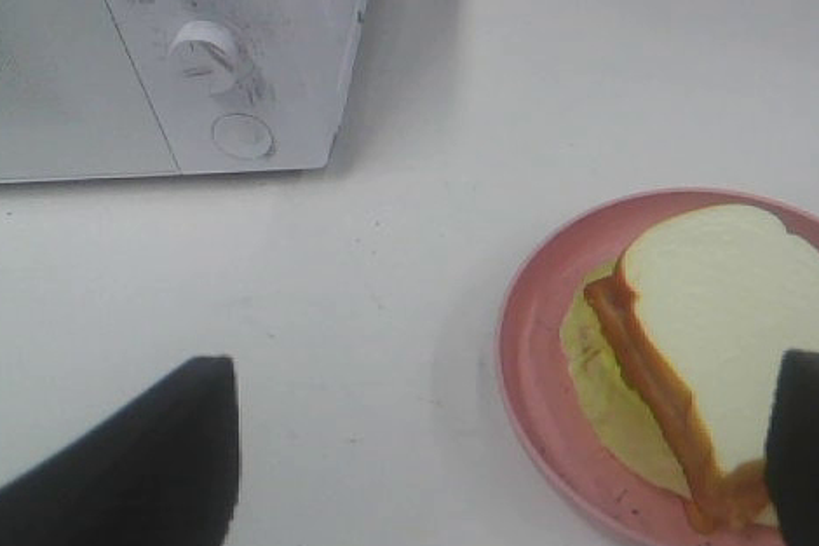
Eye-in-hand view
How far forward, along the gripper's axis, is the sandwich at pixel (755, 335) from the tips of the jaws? about 23.7 cm
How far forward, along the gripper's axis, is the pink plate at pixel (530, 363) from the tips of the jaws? about 27.5 cm
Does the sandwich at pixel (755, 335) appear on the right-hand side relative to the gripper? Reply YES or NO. YES
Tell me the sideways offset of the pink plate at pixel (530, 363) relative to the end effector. 1.9 cm right
